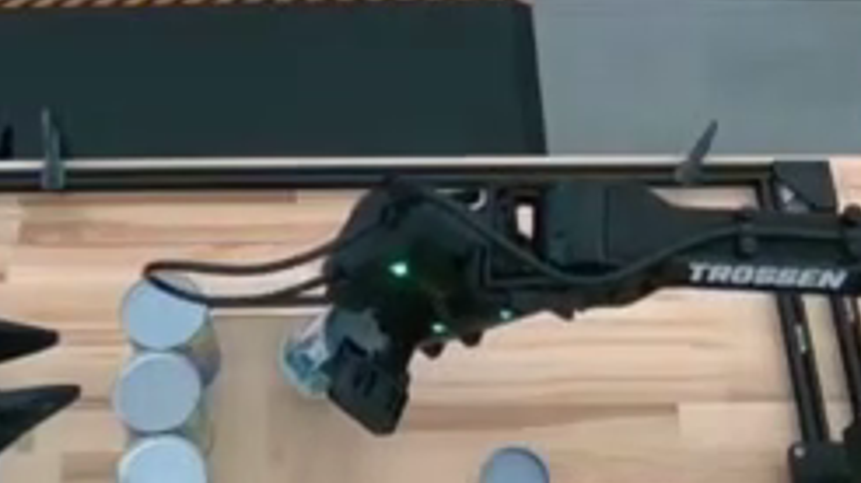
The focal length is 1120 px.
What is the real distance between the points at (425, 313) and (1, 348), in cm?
28.9
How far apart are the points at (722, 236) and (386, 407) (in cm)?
24.6
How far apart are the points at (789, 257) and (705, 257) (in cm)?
4.8
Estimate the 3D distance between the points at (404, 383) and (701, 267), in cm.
22.0
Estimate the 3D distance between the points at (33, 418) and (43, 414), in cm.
0.8
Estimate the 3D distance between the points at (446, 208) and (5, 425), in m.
0.31
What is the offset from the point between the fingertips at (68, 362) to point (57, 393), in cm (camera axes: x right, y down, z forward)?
0.2, 2.0, -3.4
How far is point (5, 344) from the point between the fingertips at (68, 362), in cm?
4.5
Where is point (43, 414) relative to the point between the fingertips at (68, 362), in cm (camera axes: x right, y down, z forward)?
-0.8, 3.4, -3.1
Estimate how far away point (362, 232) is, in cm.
69.4
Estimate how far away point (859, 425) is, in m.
0.92
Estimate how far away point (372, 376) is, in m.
0.76
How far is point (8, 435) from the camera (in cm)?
71.5
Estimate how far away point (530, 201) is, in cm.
70.7
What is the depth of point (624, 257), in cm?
64.8
